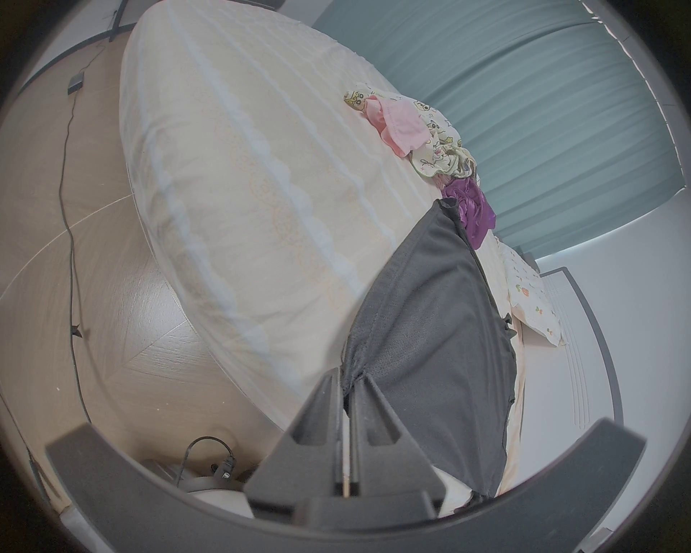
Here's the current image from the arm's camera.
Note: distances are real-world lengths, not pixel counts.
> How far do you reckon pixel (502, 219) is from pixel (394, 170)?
163.1 cm.
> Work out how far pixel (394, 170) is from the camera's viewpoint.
25.1 cm.
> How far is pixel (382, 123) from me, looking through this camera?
26.2 cm.
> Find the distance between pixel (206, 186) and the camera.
8.9 cm.
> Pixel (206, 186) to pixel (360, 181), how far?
14.3 cm.
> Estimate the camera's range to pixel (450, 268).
24.0 cm.
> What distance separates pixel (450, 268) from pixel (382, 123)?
26.6 cm.
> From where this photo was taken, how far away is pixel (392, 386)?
12.1 cm.
